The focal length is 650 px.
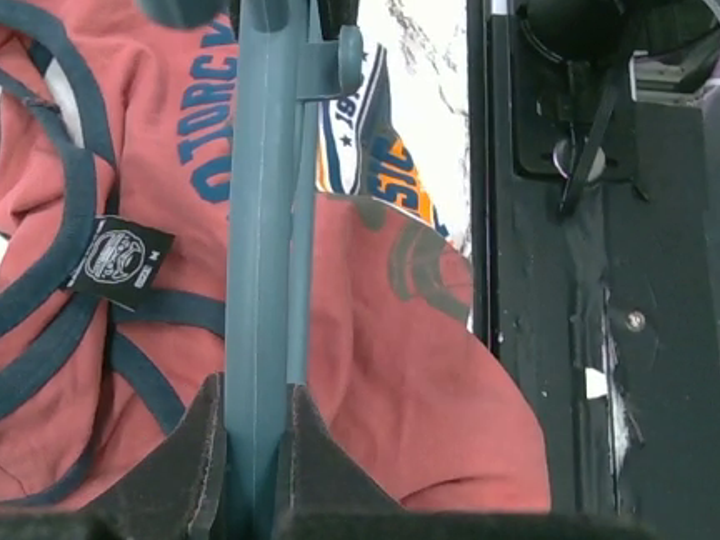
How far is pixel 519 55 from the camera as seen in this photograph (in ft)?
1.345

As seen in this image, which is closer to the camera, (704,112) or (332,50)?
(332,50)

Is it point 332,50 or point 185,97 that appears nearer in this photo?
point 332,50

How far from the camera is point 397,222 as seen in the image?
1.043 ft

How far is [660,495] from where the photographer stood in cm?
34.3

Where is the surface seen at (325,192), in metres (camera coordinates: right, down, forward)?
(-0.016, -0.035, 0.302)

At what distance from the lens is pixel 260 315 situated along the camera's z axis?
10.3cm

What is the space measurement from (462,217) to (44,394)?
240mm

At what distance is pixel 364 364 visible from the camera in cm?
28.9

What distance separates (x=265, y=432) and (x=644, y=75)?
1.295 feet

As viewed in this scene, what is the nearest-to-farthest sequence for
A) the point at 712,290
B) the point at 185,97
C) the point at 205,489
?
the point at 205,489 < the point at 185,97 < the point at 712,290

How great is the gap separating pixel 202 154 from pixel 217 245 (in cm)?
4.3

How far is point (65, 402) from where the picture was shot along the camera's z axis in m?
0.251

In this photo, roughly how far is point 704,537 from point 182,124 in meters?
0.333

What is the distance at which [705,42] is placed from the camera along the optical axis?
0.430 m

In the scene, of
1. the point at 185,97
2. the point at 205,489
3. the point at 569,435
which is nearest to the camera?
the point at 205,489

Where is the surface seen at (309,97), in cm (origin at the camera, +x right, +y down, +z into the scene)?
(-0.9, -2.8, 10.8)

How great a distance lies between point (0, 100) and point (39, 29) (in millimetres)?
45

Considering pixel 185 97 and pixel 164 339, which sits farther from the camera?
pixel 185 97

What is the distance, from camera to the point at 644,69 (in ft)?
1.382

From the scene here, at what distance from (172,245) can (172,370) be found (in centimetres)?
5.7

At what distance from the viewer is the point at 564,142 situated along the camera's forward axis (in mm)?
398

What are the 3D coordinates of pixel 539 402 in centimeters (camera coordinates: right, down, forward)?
(9.5, 7.1, 35.3)
